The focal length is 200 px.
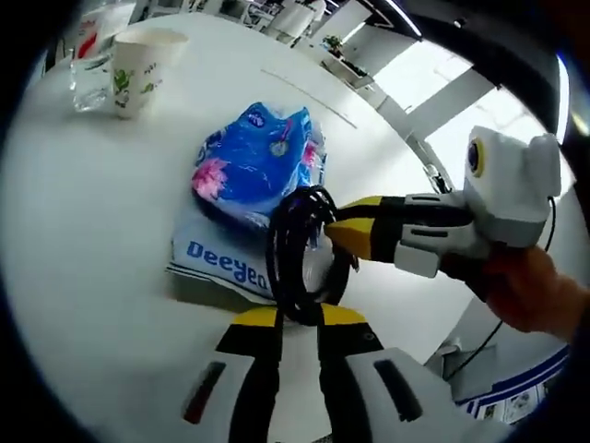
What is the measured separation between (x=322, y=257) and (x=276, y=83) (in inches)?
13.42

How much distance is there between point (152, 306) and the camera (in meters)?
0.081

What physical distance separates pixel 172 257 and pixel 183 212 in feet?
0.111

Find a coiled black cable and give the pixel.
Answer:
[293, 254]

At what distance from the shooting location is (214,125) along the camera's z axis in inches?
6.76

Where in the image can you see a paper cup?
[138, 69]

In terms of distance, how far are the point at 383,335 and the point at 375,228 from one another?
14.8 cm

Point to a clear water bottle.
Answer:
(88, 69)

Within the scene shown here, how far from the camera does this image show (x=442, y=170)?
203.3 cm

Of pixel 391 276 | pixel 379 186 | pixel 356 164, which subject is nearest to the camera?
pixel 391 276

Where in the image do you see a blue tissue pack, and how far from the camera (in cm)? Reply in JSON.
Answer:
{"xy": [258, 166], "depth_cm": 15.0}

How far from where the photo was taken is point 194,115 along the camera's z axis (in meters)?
0.159

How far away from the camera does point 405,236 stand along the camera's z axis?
116 mm

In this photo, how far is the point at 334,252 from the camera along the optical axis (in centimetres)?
17.4

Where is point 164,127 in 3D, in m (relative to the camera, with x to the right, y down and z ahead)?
(-0.126, -0.085, 0.132)

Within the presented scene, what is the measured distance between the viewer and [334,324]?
3.28 inches

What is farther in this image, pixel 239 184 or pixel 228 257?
pixel 239 184

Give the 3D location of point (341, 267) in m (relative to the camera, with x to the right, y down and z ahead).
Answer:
(0.037, 0.043, 0.169)

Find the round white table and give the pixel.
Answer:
[83,212]

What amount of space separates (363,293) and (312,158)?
0.536 ft

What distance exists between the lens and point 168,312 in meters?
0.086

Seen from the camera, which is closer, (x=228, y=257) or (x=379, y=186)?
(x=228, y=257)
